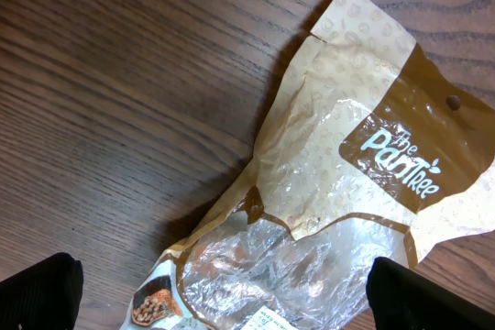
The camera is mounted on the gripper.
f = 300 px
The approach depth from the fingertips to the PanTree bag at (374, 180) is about 2 in.
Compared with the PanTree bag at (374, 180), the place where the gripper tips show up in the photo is lower.
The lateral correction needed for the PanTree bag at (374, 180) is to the right.
